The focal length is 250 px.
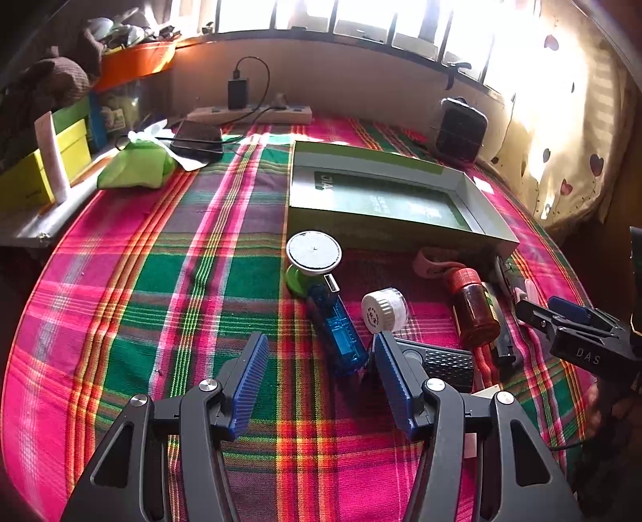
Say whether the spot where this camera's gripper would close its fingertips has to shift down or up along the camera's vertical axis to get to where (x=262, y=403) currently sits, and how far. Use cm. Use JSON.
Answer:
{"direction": "down", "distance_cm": 3.5}

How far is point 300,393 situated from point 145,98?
0.629 meters

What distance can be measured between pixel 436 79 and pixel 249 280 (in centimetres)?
65.5

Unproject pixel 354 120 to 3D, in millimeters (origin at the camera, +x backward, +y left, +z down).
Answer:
(-509, -82, -366)

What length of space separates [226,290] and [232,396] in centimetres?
10.1

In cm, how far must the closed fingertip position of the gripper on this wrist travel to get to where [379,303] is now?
3.9

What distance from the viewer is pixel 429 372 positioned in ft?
0.383

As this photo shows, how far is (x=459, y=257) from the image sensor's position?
0.213 metres

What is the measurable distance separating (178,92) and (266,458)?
733 millimetres

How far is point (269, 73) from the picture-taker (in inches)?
17.04

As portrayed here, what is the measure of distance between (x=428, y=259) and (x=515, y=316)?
114mm

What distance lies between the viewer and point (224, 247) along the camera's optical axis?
0.185 metres

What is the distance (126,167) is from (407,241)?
303 millimetres

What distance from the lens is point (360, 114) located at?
52.2cm

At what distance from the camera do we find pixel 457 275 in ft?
0.566

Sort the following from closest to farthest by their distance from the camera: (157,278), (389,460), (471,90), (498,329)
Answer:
(389,460) < (498,329) < (157,278) < (471,90)

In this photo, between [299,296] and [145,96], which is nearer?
[299,296]

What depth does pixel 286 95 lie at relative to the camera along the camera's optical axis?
480 millimetres

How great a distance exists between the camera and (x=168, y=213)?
8.04 inches

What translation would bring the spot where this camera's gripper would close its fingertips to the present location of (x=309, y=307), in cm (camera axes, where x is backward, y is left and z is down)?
(-2.3, 0.6, -1.3)

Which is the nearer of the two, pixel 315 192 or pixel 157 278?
pixel 157 278

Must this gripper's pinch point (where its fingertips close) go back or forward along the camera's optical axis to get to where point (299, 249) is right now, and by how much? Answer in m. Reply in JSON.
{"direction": "forward", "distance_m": 0.020}

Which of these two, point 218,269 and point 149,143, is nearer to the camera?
point 218,269

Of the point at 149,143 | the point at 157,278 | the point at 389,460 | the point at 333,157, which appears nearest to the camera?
the point at 389,460

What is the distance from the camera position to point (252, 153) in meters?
0.295

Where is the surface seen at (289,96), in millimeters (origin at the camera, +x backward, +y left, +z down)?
(-483, 74, -423)

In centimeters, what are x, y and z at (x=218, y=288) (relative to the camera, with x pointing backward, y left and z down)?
(-15.9, 6.9, 1.1)
